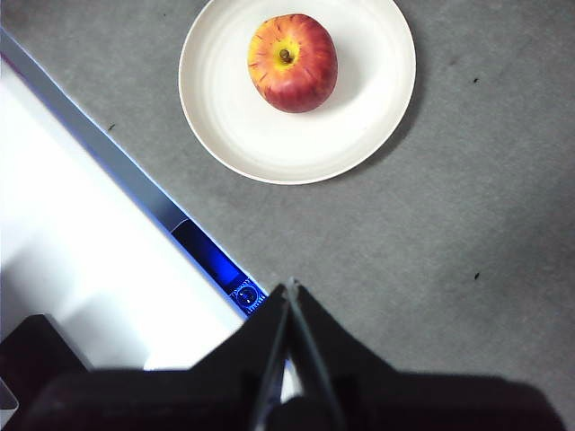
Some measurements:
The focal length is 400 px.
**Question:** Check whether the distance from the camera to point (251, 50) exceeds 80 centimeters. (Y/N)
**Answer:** N

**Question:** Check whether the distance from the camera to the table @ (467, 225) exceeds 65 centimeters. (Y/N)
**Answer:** N

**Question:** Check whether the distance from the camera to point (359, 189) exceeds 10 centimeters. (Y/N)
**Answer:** Y

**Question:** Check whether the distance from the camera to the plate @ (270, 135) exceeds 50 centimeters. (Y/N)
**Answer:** N

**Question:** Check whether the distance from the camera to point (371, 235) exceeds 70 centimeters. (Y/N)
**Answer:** N

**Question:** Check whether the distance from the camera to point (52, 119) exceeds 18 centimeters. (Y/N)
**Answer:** Y

